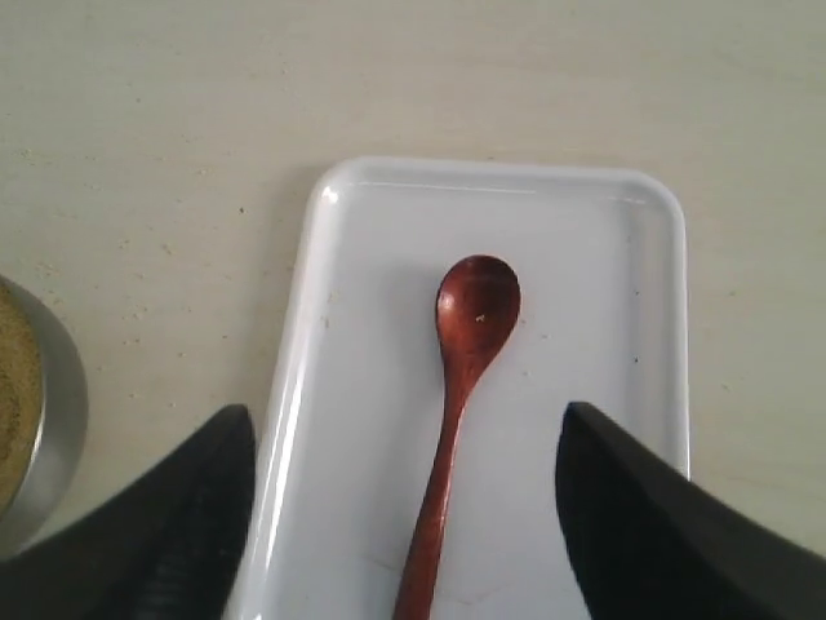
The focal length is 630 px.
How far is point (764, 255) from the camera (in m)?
0.322
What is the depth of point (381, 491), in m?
0.301
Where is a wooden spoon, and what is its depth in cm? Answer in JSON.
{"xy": [470, 322], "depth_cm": 31.4}
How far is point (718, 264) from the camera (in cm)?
32.4
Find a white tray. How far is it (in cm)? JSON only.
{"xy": [374, 258], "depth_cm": 34.3}
